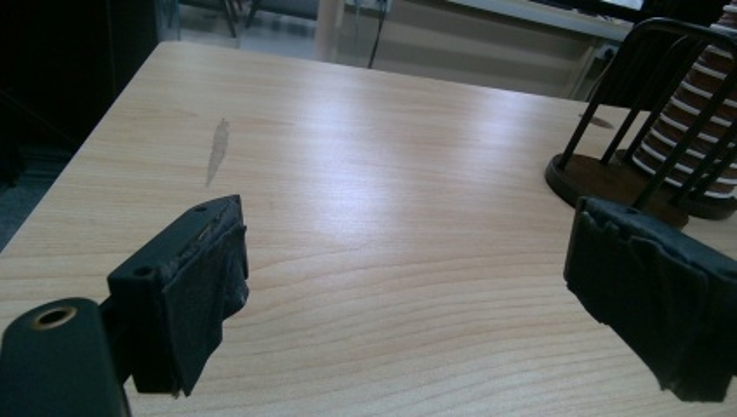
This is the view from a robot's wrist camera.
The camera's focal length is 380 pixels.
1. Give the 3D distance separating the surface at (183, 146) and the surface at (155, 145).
1.6 cm
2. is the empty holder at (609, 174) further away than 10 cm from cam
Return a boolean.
true
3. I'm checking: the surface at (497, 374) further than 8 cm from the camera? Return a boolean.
true
